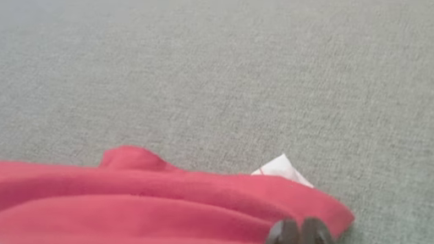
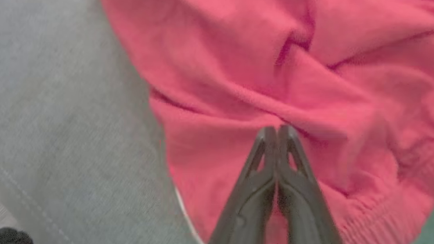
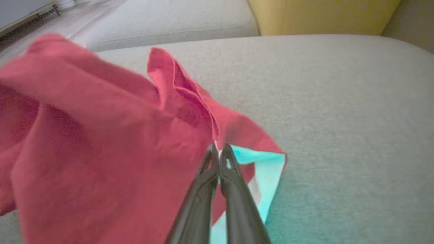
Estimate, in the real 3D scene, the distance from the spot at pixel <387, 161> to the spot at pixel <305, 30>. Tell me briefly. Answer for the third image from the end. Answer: I get 12.6 centimeters.
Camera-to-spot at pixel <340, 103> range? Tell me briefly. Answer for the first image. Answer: Looks like 20.2 centimeters.
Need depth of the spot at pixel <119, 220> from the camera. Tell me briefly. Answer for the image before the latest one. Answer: The camera is 19.2 centimeters from the spot at pixel <119, 220>.
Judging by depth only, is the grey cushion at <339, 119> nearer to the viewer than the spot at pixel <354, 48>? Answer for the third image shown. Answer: Yes
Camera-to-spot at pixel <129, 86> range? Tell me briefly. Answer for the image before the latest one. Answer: It's roughly 22.5 centimeters from the lens.
